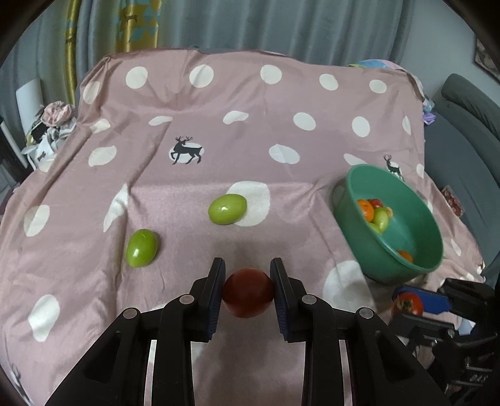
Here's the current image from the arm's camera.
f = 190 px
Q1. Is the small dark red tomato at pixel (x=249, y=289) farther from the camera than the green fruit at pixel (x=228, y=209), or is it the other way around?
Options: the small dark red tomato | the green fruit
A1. the green fruit

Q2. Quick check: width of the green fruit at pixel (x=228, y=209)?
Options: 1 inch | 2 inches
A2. 2 inches

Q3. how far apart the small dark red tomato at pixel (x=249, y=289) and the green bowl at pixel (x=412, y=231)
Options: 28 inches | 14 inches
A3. 14 inches

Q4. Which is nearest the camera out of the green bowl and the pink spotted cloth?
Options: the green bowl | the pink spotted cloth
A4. the green bowl

